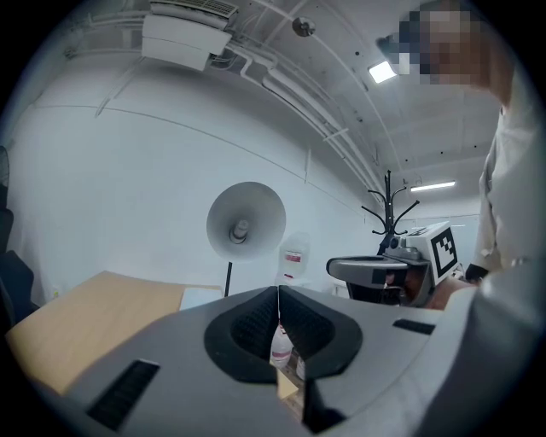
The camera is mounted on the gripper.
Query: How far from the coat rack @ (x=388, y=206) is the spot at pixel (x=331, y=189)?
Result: roughly 1.579 meters
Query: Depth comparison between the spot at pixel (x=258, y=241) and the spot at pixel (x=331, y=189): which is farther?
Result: The spot at pixel (x=331, y=189) is farther.
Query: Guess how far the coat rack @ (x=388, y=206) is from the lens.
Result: I'd say 0.672 meters.
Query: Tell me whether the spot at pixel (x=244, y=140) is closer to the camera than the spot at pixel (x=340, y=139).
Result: Yes.
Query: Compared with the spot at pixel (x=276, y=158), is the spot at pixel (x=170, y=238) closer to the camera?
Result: Yes.
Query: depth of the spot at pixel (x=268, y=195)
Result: I'd say 0.237 meters.
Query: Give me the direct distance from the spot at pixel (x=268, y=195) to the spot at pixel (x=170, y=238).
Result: That's roughly 1.053 meters.
